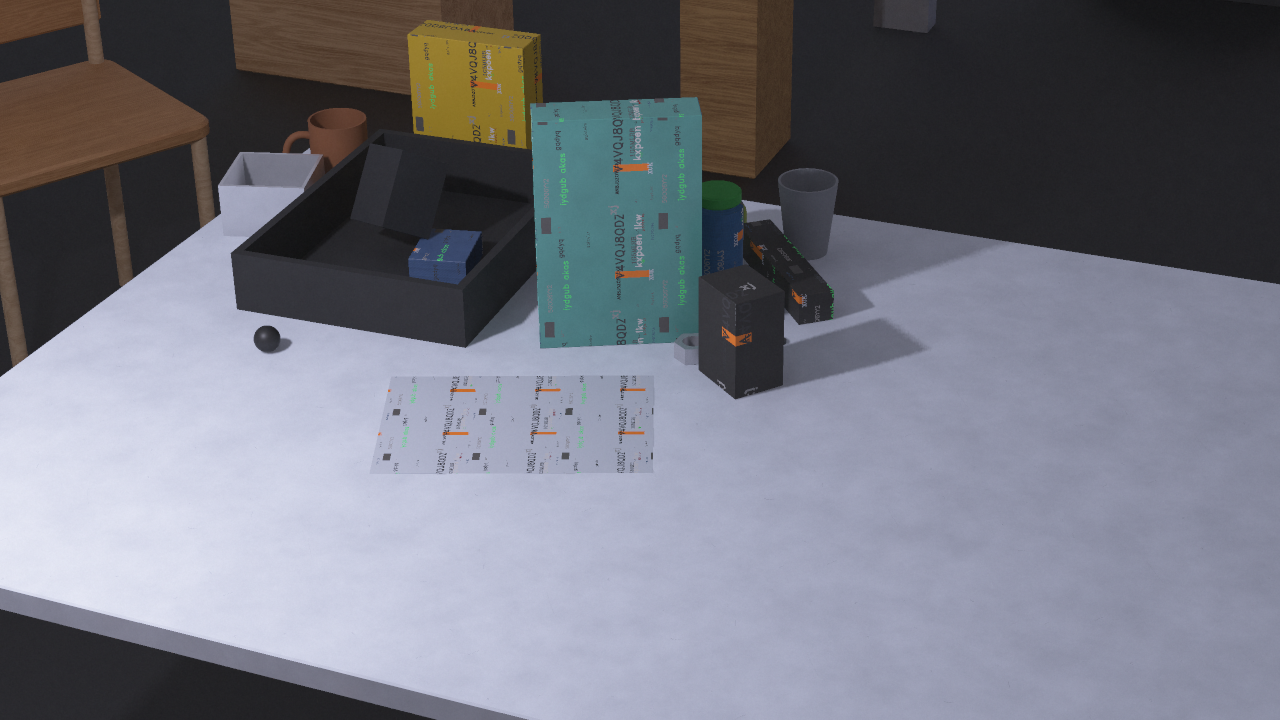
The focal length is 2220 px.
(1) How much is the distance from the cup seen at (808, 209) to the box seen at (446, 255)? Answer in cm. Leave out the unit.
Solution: 45
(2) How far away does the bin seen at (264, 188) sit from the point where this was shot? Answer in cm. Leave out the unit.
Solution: 281
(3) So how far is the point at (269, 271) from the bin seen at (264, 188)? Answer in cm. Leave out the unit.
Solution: 22
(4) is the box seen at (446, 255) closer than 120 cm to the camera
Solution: no
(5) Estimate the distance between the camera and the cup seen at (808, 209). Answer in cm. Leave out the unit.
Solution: 272
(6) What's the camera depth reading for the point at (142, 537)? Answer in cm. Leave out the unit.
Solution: 223
